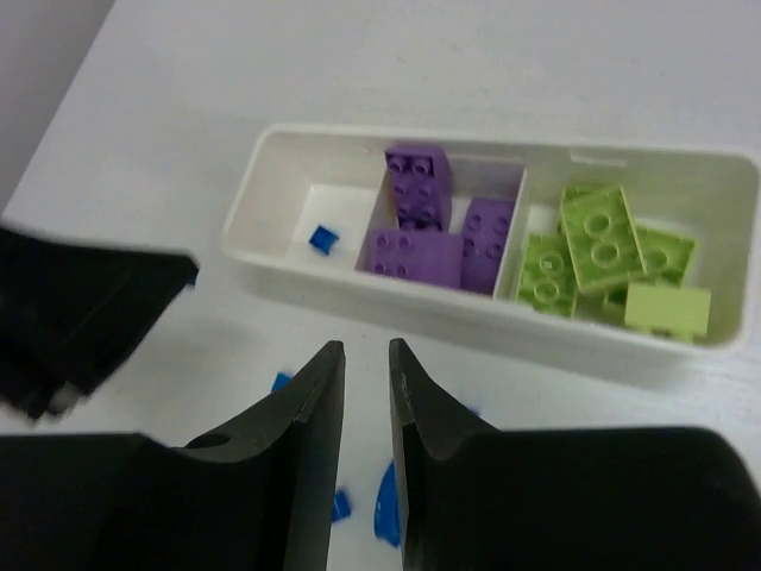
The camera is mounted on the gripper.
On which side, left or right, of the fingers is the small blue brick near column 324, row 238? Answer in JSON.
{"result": "left"}
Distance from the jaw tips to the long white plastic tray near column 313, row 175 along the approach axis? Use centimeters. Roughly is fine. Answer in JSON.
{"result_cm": 21}
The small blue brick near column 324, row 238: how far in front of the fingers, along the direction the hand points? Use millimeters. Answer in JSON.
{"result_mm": 160}
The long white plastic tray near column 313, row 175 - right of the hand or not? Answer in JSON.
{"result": false}
